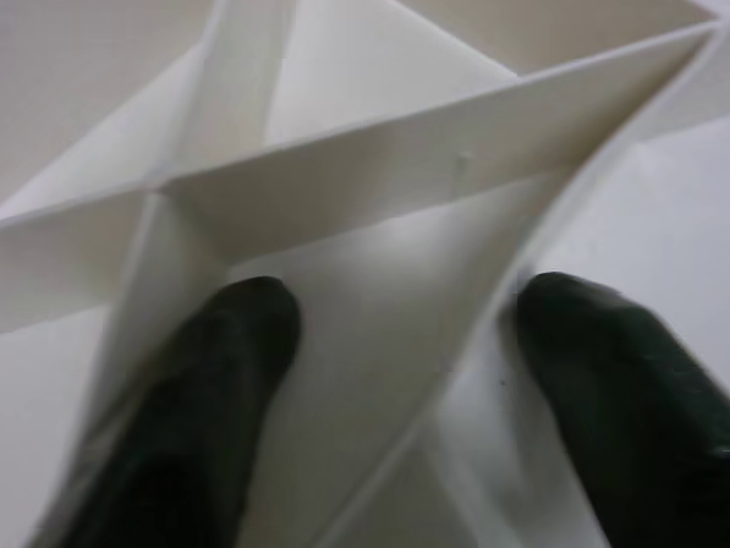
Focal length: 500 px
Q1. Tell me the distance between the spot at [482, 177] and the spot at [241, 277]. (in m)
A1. In the real scene, the spot at [482, 177] and the spot at [241, 277] are separated by 0.057 metres, point to point.

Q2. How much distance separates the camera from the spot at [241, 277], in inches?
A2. The spot at [241, 277] appears at a camera distance of 4.2 inches.

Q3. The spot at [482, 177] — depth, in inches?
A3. The depth of the spot at [482, 177] is 4.3 inches.

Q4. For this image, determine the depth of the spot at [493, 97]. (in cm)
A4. The camera sees the spot at [493, 97] at a depth of 8.6 centimetres.

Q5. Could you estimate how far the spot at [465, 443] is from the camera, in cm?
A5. The spot at [465, 443] appears at a camera distance of 9.1 centimetres.

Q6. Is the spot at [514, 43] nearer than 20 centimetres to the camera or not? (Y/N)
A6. Y

